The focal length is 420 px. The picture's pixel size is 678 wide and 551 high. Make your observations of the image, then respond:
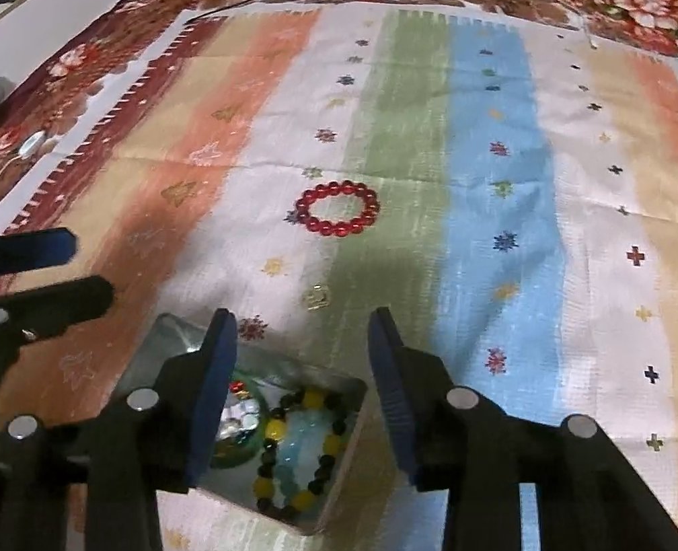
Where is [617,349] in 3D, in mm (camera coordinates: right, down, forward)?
(223, 66, 273)

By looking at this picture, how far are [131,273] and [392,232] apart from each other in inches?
9.37

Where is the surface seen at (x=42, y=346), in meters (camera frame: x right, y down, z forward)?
(-0.265, 0.074, 0.301)

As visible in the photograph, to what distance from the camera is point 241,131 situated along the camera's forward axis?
45.1 centimetres

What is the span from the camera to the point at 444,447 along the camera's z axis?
3.00 inches

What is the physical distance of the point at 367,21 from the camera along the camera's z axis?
58.2 centimetres

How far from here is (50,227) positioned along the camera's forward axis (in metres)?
0.387

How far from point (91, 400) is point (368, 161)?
341 millimetres

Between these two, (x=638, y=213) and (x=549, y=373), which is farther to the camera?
(x=638, y=213)

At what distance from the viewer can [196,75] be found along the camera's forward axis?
0.537m

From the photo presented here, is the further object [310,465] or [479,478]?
[310,465]

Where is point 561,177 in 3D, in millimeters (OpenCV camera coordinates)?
(229, -92, 368)

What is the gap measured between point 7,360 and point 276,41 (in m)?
0.620

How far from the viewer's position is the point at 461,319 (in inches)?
12.08

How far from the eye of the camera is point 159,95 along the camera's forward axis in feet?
1.703

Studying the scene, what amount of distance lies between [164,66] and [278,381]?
561mm

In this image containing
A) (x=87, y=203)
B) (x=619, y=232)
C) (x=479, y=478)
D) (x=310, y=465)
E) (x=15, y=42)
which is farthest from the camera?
(x=15, y=42)

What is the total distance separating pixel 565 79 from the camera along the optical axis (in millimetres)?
471

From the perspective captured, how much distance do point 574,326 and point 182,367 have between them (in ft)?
0.983

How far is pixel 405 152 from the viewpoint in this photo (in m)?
0.412

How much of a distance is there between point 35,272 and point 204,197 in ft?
0.667

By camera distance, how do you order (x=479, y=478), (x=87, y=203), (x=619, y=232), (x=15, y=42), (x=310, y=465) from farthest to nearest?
(x=15, y=42)
(x=87, y=203)
(x=619, y=232)
(x=310, y=465)
(x=479, y=478)

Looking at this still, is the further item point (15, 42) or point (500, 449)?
point (15, 42)
